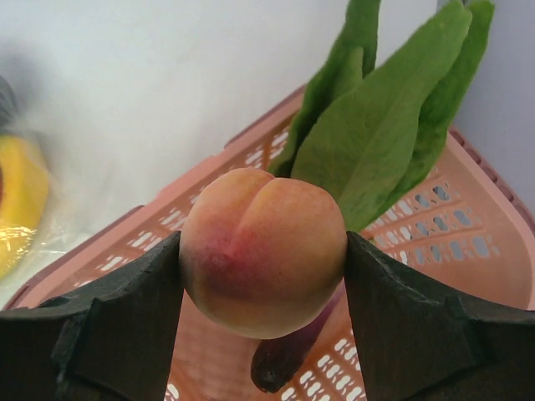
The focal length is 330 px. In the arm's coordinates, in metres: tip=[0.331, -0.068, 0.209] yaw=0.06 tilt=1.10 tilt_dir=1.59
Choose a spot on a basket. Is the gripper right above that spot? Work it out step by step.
Basket: pixel (461, 229)
Spot straight below the gripper: (266, 237)
Offset right in the picture: about 0.145 m
Offset up in the picture: about 0.012 m
Picture right, in the arm's axes = (cos(yaw), sin(yaw)) = (cos(0.06), sin(0.06)) = (0.998, 0.060)
Picture up, in the arm's axes = (-sin(yaw), cos(yaw)) = (-0.060, 0.998)
Move = offset right * picture right + offset up * picture up = 0.145 * (0.998, 0.060) + 0.012 * (-0.060, 0.998) = (0.144, 0.021) m
New position = tip + move = (0.331, -0.068) + (0.144, 0.021) = (0.475, -0.047) m
Distance to move = sqrt(0.144^2 + 0.021^2) = 0.146 m
Lined up (within 0.02 m)? 0.146 >= 0.02, so no
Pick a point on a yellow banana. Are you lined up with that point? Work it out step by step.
Yellow banana: pixel (22, 170)
Spot straight below the gripper: (266, 237)
Offset right in the picture: about -0.219 m
Offset up in the picture: about 0.077 m
Picture right, in the arm's axes = (cos(yaw), sin(yaw)) = (cos(0.06), sin(0.06)) = (0.998, 0.060)
Picture up, in the arm's axes = (-sin(yaw), cos(yaw)) = (-0.060, 0.998)
Move = offset right * picture right + offset up * picture up = -0.219 * (0.998, 0.060) + 0.077 * (-0.060, 0.998) = (-0.223, 0.064) m
New position = tip + move = (0.331, -0.068) + (-0.223, 0.064) = (0.108, -0.004) m
Distance to move = sqrt((-0.223)^2 + 0.064^2) = 0.232 m
Lined up (within 0.02 m)? 0.232 >= 0.02, so no
